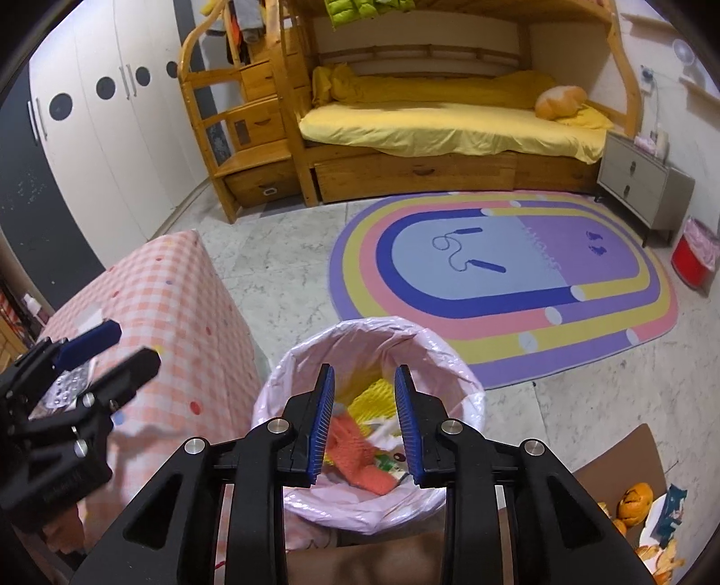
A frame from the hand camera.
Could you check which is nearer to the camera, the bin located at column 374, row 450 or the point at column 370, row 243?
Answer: The bin located at column 374, row 450
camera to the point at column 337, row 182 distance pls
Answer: 112.8cm
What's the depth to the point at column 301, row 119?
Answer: 97.9cm
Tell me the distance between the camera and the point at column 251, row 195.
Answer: 128.3cm
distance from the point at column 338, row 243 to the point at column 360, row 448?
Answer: 75.2cm
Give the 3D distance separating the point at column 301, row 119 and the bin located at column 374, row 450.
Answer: 122.3cm
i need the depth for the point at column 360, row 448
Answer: 39.0cm
